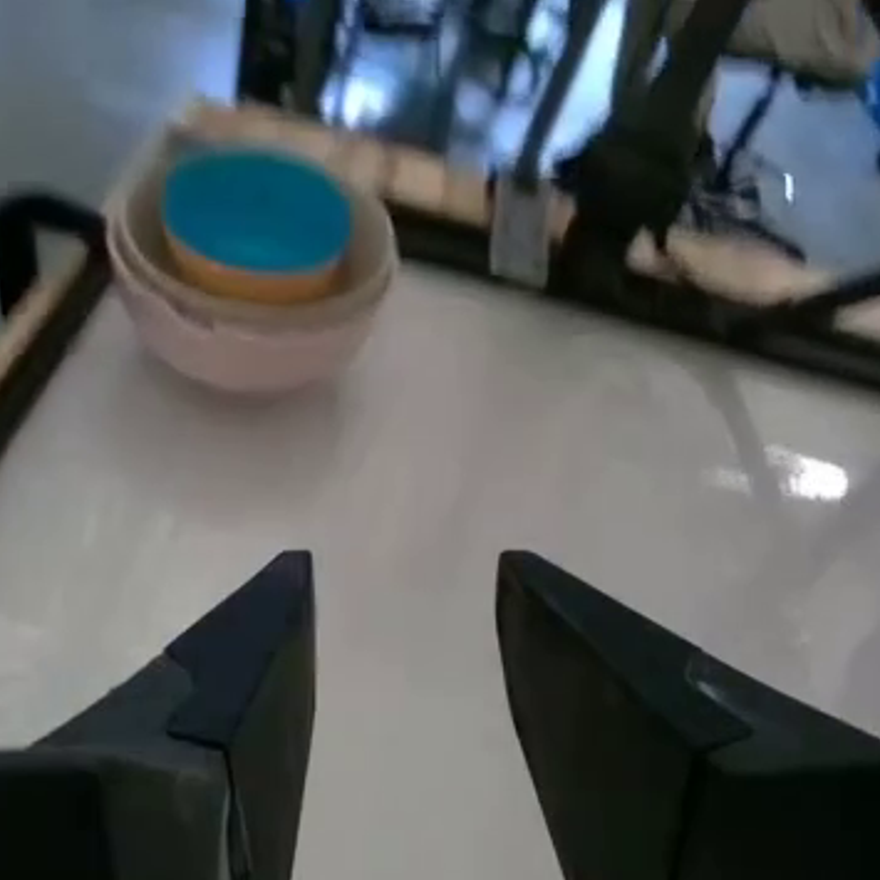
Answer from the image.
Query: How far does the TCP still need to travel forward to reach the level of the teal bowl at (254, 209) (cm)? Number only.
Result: 41
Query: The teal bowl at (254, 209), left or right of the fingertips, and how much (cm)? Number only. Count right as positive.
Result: -6
